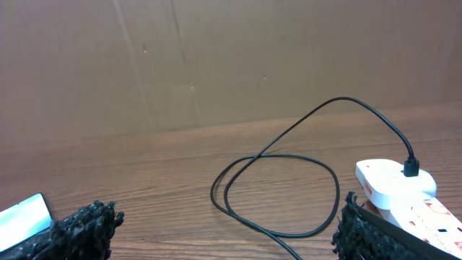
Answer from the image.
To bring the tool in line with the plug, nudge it right.
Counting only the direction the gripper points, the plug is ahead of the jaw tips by 15 cm.
